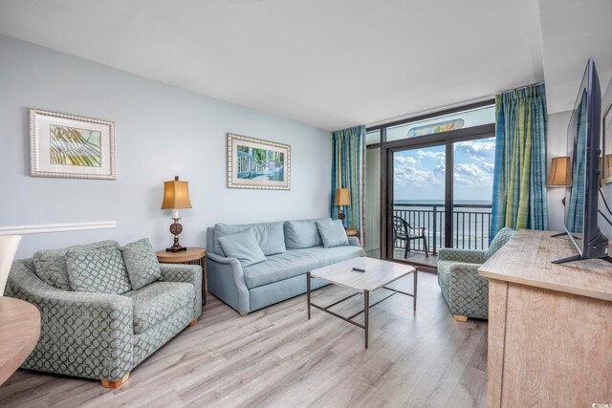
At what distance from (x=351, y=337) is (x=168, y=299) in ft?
5.00

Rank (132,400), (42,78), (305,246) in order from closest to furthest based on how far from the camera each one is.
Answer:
(132,400) < (42,78) < (305,246)

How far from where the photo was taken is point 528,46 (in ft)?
7.06

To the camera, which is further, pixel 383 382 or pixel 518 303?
pixel 383 382

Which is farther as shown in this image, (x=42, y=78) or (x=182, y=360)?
(x=42, y=78)

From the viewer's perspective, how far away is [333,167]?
4.96 m

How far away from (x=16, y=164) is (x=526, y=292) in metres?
3.56

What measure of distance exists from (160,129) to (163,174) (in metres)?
0.51

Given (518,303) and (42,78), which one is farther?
(42,78)

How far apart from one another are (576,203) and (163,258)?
3575 mm

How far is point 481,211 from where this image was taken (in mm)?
3949

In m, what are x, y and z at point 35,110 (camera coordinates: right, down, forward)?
(-2.31, -0.80, 2.16)

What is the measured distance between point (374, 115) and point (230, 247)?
2924 millimetres

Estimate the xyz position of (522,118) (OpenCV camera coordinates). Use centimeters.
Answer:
(252, -99, 294)

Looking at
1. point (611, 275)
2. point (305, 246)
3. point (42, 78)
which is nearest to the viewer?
point (611, 275)

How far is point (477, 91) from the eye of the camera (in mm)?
3061

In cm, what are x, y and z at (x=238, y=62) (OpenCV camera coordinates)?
(-66, -138, 245)

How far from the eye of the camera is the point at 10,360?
0.61m

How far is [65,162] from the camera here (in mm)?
2311

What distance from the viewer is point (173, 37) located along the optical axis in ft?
6.81

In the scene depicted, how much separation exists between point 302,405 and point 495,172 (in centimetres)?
332

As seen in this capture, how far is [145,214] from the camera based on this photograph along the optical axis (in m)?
2.78

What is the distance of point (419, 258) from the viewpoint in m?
4.63
